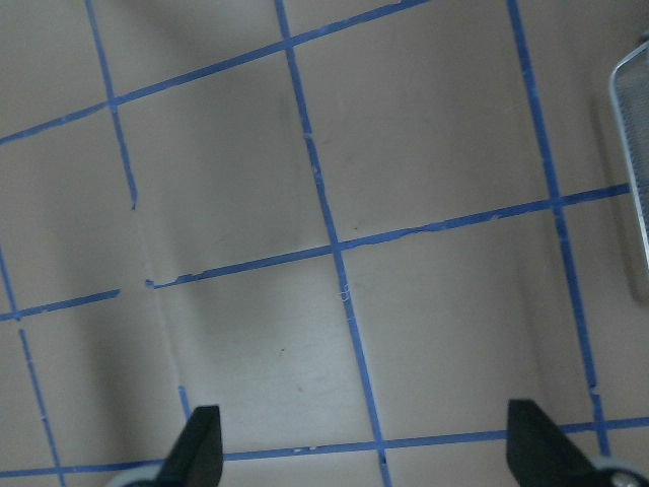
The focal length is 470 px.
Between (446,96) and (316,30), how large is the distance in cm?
16.4

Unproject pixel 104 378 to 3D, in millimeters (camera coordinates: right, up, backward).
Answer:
(-311, -191, -646)

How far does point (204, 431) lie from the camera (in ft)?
0.418

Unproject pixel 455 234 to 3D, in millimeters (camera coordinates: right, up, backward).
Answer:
(137, 6, -510)

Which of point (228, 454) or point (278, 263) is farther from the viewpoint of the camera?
point (228, 454)

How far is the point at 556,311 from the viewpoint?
493 millimetres

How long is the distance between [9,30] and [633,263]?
2.669 feet

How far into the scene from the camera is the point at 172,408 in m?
0.623

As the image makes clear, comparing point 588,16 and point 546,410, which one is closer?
point 588,16

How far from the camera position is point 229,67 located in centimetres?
55.5

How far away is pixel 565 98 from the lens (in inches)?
18.51

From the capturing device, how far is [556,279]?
1.605 ft

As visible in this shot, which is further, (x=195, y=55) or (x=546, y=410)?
(x=195, y=55)

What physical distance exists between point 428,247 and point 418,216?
3.6 cm

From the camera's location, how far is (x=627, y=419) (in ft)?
1.592

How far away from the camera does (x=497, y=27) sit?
479 mm

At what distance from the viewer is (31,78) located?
0.626 meters

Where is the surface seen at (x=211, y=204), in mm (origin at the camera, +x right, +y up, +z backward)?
(-147, 45, -579)

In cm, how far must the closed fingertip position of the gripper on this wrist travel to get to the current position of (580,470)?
7.0

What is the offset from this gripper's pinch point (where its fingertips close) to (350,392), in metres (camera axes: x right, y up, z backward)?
(0.013, -0.121, -0.399)

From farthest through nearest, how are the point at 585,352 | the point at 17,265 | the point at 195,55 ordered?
the point at 17,265, the point at 195,55, the point at 585,352

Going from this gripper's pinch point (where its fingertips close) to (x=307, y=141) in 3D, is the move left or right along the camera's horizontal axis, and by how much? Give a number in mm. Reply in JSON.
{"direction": "left", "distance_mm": 37}

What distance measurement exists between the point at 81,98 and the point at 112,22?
10.5 centimetres

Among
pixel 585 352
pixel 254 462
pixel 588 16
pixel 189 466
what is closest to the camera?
pixel 189 466

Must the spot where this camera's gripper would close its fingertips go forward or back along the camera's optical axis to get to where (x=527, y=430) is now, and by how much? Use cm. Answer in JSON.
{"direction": "back", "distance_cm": 2.9}

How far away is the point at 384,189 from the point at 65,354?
1.655 ft

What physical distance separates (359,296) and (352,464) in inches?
8.15
